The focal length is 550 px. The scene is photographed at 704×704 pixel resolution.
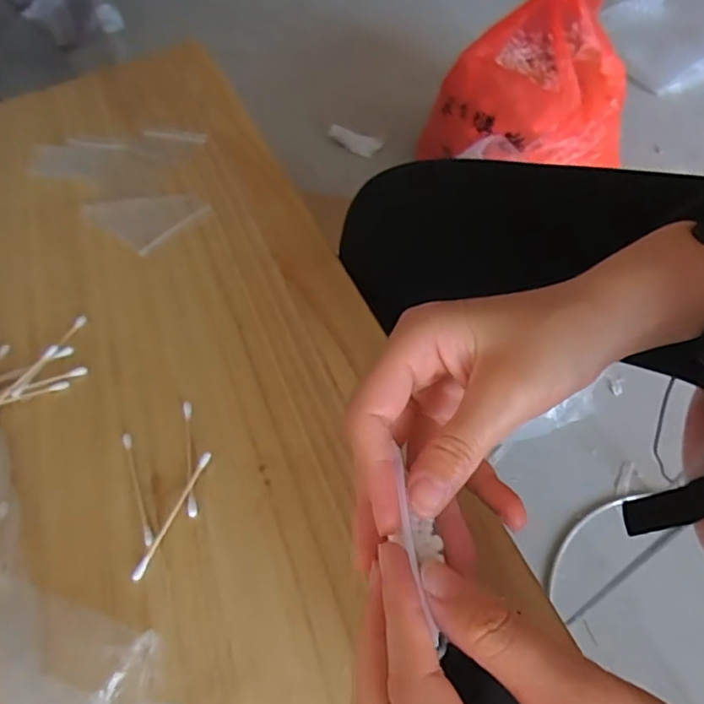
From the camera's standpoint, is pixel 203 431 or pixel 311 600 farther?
pixel 203 431

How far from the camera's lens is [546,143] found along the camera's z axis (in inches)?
38.47

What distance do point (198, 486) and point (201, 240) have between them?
0.20m

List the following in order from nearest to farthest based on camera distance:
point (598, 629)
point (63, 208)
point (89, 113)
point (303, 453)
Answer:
1. point (303, 453)
2. point (63, 208)
3. point (89, 113)
4. point (598, 629)

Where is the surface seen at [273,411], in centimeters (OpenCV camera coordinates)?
(-4.6, 3.5, 32.7)

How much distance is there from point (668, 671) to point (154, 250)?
29.16 inches

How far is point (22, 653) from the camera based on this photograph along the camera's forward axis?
9.79 inches

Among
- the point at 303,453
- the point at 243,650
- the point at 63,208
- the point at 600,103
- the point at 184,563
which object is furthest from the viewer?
the point at 600,103

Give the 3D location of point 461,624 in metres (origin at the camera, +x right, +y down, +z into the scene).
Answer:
(0.034, 0.084, 0.171)

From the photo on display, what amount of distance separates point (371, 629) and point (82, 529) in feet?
0.59

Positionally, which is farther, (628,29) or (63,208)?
(628,29)

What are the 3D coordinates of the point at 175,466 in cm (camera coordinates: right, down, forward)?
(-9.9, 6.4, 30.8)

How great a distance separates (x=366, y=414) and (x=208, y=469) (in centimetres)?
13.3

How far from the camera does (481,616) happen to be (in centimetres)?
17.0

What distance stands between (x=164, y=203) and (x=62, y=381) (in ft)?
0.57

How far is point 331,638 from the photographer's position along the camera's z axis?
0.25 m

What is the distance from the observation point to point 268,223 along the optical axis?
1.389 ft

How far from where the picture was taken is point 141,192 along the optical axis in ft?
1.53

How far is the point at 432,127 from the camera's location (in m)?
1.09

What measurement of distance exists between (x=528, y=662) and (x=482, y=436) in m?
0.07

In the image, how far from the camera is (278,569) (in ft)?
0.89

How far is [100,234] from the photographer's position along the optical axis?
0.43 meters

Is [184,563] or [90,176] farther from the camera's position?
[90,176]
